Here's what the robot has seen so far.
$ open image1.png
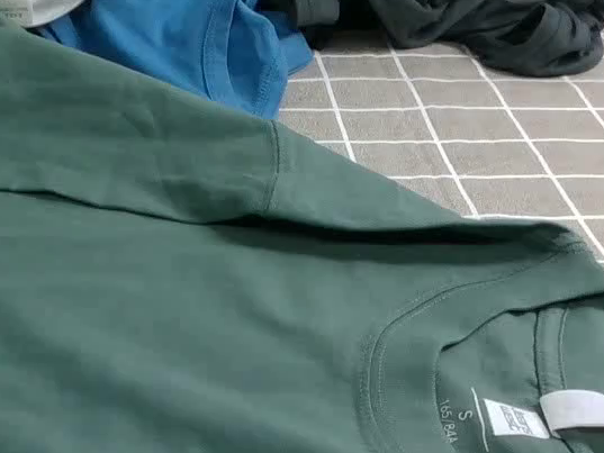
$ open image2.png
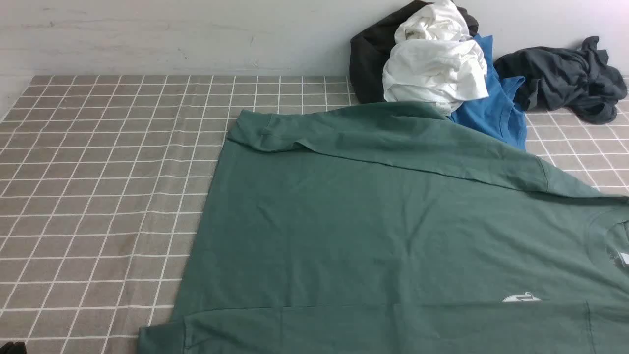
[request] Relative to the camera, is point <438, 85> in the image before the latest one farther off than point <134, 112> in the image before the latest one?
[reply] yes
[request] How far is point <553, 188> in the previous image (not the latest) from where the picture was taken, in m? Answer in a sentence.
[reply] Point <553, 188> in the previous image (not the latest) appears at a camera distance of 0.509 metres.
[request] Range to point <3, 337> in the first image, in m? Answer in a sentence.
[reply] Relative to the camera, point <3, 337> in the first image sits at a depth of 0.376 metres.
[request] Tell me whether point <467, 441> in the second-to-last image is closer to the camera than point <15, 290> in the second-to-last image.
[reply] yes
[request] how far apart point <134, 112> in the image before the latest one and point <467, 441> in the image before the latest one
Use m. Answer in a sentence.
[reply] From point <134, 112> in the image before the latest one to point <467, 441> in the image before the latest one it is 0.220 metres.
